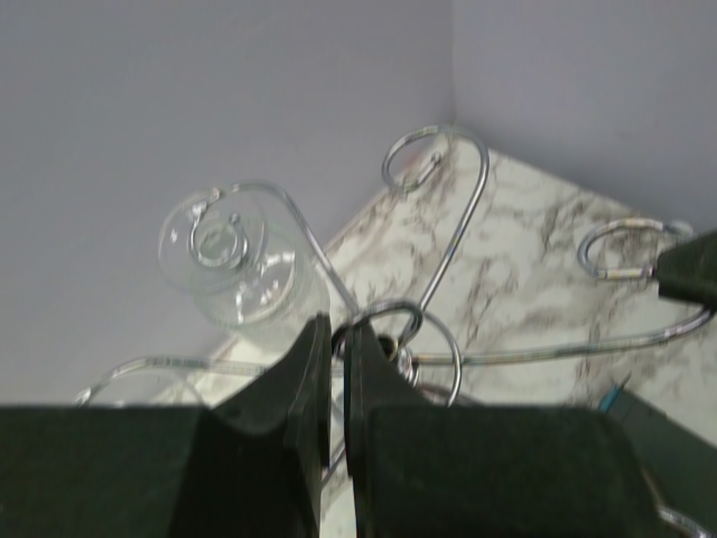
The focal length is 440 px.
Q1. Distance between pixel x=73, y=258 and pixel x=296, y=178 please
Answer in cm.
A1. 25.1 centimetres

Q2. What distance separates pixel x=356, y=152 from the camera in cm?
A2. 59.1 centimetres

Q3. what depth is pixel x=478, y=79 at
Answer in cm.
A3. 64.1 centimetres

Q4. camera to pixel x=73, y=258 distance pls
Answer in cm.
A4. 38.1 centimetres

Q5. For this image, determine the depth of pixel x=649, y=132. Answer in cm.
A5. 52.3 centimetres

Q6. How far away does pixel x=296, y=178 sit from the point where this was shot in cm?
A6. 53.2 centimetres

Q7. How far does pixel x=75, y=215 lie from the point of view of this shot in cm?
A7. 36.5 centimetres

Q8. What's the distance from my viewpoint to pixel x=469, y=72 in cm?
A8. 64.4 centimetres

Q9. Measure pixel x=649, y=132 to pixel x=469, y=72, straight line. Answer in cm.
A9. 25.6 centimetres

